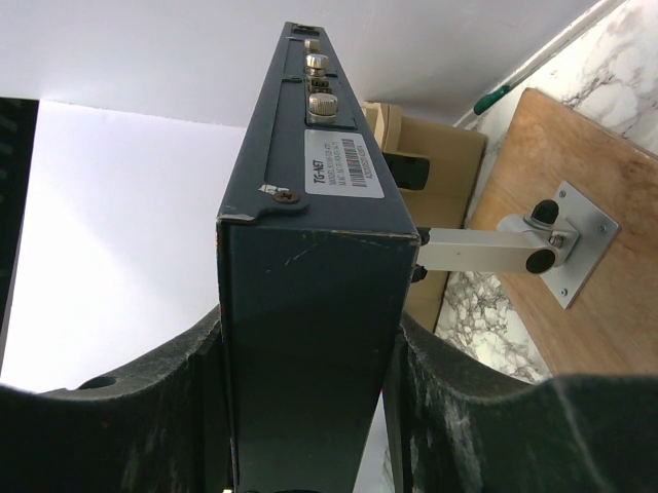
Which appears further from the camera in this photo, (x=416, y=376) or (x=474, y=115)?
(x=474, y=115)

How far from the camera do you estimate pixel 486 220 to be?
600 mm

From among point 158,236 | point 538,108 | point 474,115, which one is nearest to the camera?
point 538,108

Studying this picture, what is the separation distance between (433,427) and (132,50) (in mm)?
797

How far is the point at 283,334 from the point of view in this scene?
99 mm

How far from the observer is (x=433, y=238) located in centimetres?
36.4

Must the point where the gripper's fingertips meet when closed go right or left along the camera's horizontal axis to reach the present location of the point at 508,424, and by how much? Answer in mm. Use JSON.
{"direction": "right", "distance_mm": 25}

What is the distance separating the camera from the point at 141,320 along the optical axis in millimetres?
930

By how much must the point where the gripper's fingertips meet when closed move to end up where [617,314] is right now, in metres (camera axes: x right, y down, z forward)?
(0.251, 0.037, 0.193)

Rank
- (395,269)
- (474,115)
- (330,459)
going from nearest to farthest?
(395,269) < (330,459) < (474,115)

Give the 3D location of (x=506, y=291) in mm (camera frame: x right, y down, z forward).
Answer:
(228, 55, 526)

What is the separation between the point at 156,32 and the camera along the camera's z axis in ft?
2.016

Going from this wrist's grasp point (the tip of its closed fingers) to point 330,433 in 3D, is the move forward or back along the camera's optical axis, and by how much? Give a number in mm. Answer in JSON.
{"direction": "back", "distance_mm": 25}

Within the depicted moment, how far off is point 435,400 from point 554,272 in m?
0.426

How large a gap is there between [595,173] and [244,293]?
0.418 m

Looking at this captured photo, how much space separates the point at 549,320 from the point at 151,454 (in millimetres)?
453

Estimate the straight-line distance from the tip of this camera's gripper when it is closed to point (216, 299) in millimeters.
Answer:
856

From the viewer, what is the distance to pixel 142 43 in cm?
65.1

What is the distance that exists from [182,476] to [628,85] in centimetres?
47.7

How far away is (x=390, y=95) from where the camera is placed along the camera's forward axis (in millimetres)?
732

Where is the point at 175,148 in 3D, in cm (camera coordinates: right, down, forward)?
(-37.2, -24.0, 95.1)

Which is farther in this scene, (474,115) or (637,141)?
(474,115)

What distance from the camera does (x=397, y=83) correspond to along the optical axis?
693 millimetres

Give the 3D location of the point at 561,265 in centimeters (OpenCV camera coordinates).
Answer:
(24.0, 1.7, 41.7)

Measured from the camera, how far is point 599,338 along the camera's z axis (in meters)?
0.358

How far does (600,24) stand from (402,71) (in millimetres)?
288

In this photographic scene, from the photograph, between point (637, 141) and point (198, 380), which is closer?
point (198, 380)
